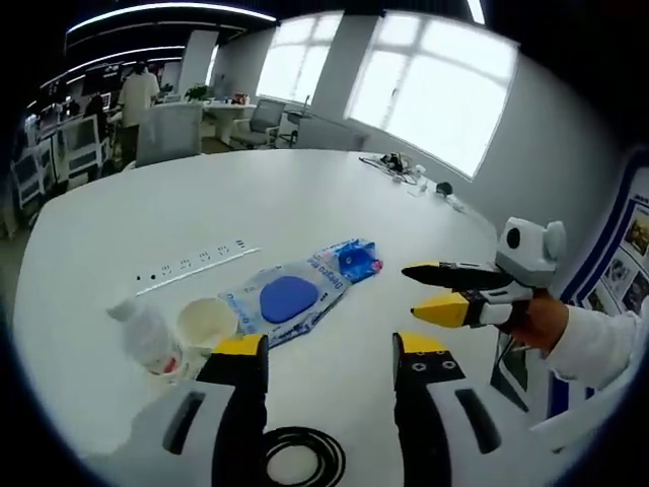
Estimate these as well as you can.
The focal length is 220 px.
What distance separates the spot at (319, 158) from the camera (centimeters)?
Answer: Estimated at 106.1 centimeters.
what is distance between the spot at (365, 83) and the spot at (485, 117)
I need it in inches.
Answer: Best guess: 58.0 inches.
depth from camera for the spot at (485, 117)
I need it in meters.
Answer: Roughly 1.403 meters from the viewpoint.
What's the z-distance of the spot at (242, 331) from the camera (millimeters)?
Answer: Close to 257 millimeters.
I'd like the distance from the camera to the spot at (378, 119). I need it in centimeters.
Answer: Close to 217.5 centimeters.
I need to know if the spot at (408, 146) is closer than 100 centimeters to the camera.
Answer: no
